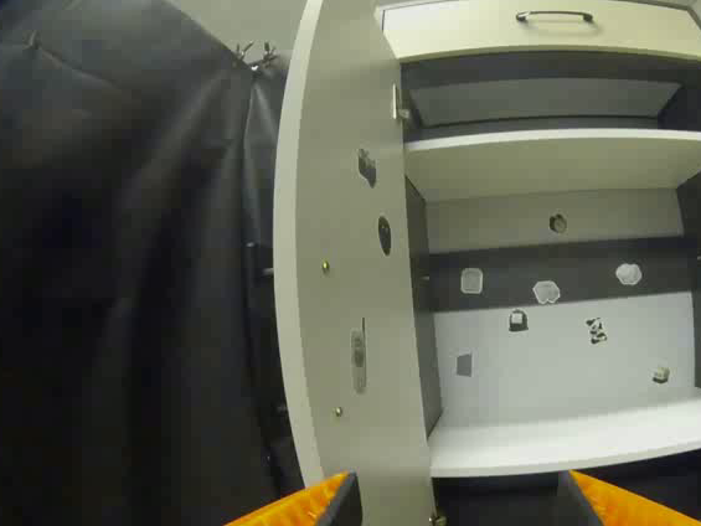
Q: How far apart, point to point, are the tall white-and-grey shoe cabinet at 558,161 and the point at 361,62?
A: roughly 33.2 cm
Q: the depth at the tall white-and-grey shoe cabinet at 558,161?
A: roughly 49.7 cm
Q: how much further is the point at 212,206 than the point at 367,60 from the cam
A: roughly 48.2 cm
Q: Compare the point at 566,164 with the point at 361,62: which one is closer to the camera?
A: the point at 361,62
